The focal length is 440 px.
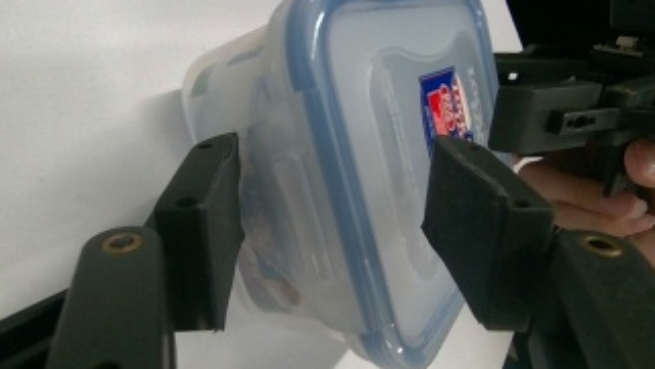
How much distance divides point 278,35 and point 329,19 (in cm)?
1.1

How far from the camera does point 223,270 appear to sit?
3.22 inches

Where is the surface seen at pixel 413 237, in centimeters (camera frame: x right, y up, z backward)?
(2.0, -1.3, -10.7)

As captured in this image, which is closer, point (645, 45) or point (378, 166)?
point (378, 166)

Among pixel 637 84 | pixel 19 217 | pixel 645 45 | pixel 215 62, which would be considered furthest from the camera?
pixel 645 45

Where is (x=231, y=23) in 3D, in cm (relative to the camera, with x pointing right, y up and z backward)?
(-3.3, 5.5, -14.9)

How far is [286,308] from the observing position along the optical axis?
121 millimetres

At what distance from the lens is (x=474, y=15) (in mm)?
162

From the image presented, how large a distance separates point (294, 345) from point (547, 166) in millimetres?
174

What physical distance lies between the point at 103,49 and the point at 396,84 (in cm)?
7.5

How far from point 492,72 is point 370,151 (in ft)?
0.334

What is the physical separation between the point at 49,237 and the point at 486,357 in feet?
0.740

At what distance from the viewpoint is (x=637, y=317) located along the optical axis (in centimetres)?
5.9

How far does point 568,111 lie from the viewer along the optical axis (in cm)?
15.7

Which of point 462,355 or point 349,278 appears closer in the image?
point 349,278

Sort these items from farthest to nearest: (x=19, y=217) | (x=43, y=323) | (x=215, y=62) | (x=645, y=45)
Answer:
1. (x=645, y=45)
2. (x=215, y=62)
3. (x=19, y=217)
4. (x=43, y=323)

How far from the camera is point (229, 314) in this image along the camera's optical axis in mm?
122

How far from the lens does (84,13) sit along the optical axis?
109 millimetres

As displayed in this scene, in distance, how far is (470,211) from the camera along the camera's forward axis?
88mm

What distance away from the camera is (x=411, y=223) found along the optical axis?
0.107 meters

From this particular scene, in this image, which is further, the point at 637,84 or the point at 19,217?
the point at 637,84

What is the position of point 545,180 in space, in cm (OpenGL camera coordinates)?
(11.5, 0.2, -23.9)
